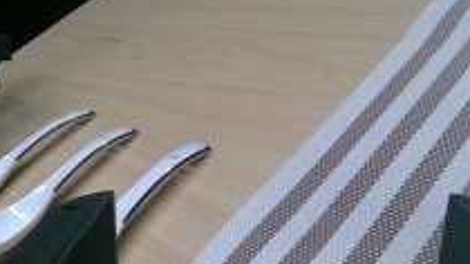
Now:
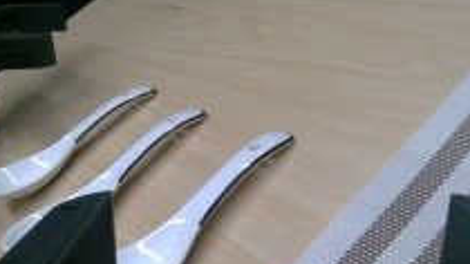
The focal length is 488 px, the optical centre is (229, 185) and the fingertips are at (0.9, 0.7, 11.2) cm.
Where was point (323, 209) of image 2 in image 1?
[230, 204]
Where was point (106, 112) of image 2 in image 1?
[46, 133]
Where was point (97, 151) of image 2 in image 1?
[36, 168]
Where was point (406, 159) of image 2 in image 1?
[299, 161]
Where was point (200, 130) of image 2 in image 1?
[130, 146]
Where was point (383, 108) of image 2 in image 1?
[285, 120]
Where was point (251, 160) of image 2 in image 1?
[171, 166]
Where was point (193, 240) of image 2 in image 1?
[117, 235]
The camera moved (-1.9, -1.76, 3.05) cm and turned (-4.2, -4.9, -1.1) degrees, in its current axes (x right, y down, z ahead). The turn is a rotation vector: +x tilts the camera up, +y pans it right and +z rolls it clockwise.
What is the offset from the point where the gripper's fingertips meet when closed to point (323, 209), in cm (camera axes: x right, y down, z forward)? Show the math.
Match in image 1: (230, 204)
Lens distortion: small
With the camera's turn undone = (230, 204) rotated by (4.2, 4.9, 1.1) degrees = (272, 169)
Parallax in x = 272 - 323 = -51 px
Pixels from centre = 272 - 229 = 43 px
Depth = (focal length · move right - pixels from centre · move ahead) / parallax = (488 · (-1.9) - 43 · 3.05) / (-51) = (-927.2 - 131.15) / (-51) = -1058.35 / (-51) = 20.8 cm
Right of the camera = (x - centre x) · depth / focal length = (323 - 229) · 20.8 / 488 = 4.0 cm
Down from the camera = (y - centre y) · depth / focal length = (209 - 185) · 20.8 / 488 = 1.0 cm
From the fingertips = (right, down, depth) - fingertips = (4.0, 1.0, 20.8) - (0.9, 0.7, 11.2) = (3.1, 0.3, 9.6) cm
Is that point where the fingertips would close? no
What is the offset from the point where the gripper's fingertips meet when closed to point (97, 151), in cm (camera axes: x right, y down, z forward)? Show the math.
Match in image 1: (36, 168)
Lens distortion: small
With the camera's turn undone = (36, 168) rotated by (4.2, 4.9, 1.1) degrees = (83, 130)
Parallax in y = 130 - 151 = -21 px
Pixels from centre = 130 - 185 = -55 px
Depth = (focal length · move down - pixels from centre · move ahead) / parallax = (488 · (-1.76) - (-55) · 3.05) / (-21) = (-858.88 - (-167.75)) / (-21) = -691.13 / (-21) = 32.9 cm
Right of the camera = (x - centre x) · depth / focal length = (97 - 229) · 32.9 / 488 = -8.9 cm
Down from the camera = (y - centre y) · depth / focal length = (151 - 185) · 32.9 / 488 = -2.3 cm
From the fingertips = (right, down, depth) - fingertips = (-8.9, -2.3, 32.9) - (0.9, 0.7, 11.2) = (-9.8, -3.0, 21.7) cm
Is that point where the fingertips would close? no
